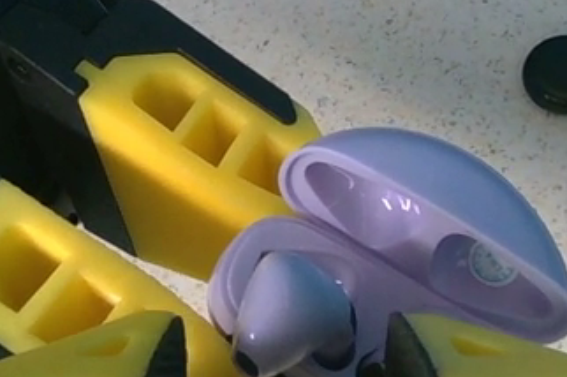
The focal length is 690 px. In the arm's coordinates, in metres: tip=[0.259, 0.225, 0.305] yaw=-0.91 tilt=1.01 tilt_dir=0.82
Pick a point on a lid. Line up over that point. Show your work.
Lid: pixel (405, 194)
Going straight down, the gripper lands at: (291, 347)
Offset right in the image ~ 0.018 m
Offset up in the image ~ 0.021 m
Image right, in the arm's axes = (cos(yaw), sin(yaw)) = (cos(-0.91), sin(-0.91)) = (0.614, -0.790)
Image up, in the arm's axes = (-sin(yaw), cos(yaw)) = (0.790, 0.614)
Move = offset right * image right + offset up * image up = 0.018 * (0.614, -0.790) + 0.021 * (0.790, 0.614) = (0.028, -0.001) m
Goal = tip + move = (0.259, 0.225) + (0.028, -0.001) = (0.287, 0.224) m
Length of the move = sqrt(0.028**2 + (-0.001)**2) = 0.028 m
Lined up before the move (within 0.02 m)? 0.028 >= 0.02, so no
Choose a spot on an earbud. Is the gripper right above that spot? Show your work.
Earbud: pixel (296, 310)
Going straight down, the gripper lands at: (291, 347)
Offset right in the image ~ 0.001 m
Offset up in the image ~ 0.005 m
Image right, in the arm's axes = (cos(yaw), sin(yaw)) = (cos(-0.91), sin(-0.91)) = (0.614, -0.790)
Image up, in the arm's axes = (-sin(yaw), cos(yaw)) = (0.790, 0.614)
Move = offset right * image right + offset up * image up = 0.001 * (0.614, -0.790) + 0.005 * (0.790, 0.614) = (0.005, 0.002) m
Goal = tip + move = (0.259, 0.225) + (0.005, 0.002) = (0.264, 0.227) m
Length of the move = sqrt(0.005**2 + 0.002**2) = 0.005 m
Lined up (within 0.02 m)? 0.005 < 0.02, so yes
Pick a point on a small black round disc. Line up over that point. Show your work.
Small black round disc: pixel (566, 73)
Going straight down, the gripper lands at: (291, 347)
Offset right in the image ~ 0.100 m
Offset up in the image ~ 0.189 m
Image right, in the arm's axes = (cos(yaw), sin(yaw)) = (cos(-0.91), sin(-0.91)) = (0.614, -0.790)
Image up, in the arm's axes = (-sin(yaw), cos(yaw)) = (0.790, 0.614)
Move = offset right * image right + offset up * image up = 0.100 * (0.614, -0.790) + 0.189 * (0.790, 0.614) = (0.211, 0.037) m
Goal = tip + move = (0.259, 0.225) + (0.211, 0.037) = (0.470, 0.262) m
Length of the move = sqrt(0.211**2 + 0.037**2) = 0.214 m
Lined up before the move (within 0.02 m)? 0.214 >= 0.02, so no
